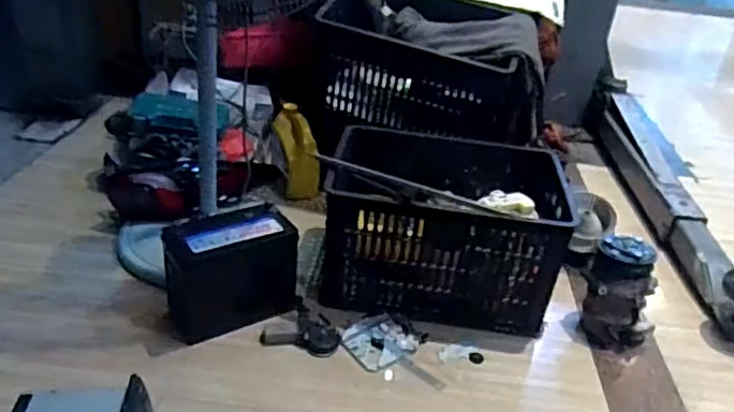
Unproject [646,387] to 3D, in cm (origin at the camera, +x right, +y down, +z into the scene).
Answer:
(55.7, 36.3, 124.4)

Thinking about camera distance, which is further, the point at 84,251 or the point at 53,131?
the point at 53,131

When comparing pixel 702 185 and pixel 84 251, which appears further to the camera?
pixel 702 185

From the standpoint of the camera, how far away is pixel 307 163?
1.739m

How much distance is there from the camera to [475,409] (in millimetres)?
1143

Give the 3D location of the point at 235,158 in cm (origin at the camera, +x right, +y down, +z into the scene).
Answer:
(-35.0, -12.7, 166.2)

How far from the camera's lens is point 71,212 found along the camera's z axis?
1.887 metres

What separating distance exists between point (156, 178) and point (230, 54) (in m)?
0.622

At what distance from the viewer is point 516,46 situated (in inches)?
60.46

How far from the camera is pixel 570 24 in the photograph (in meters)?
2.215

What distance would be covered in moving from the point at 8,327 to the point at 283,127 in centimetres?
84.8

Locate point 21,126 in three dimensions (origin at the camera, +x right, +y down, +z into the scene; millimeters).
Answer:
(-1198, -278, 2167)

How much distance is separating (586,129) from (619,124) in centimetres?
24.0

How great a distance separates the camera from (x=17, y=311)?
133.8 cm

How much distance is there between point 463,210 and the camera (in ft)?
4.052

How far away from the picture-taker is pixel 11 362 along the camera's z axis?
1.182m

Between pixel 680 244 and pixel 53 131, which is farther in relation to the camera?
pixel 53 131

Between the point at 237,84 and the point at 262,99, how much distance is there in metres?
0.091

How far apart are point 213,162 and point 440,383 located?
0.721m

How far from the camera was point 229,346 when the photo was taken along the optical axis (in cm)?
123.4

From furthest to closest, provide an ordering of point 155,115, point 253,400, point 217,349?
point 155,115 → point 217,349 → point 253,400

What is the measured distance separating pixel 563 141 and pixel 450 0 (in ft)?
2.793

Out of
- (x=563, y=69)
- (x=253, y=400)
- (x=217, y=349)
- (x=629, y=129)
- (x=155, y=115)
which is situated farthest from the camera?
(x=563, y=69)
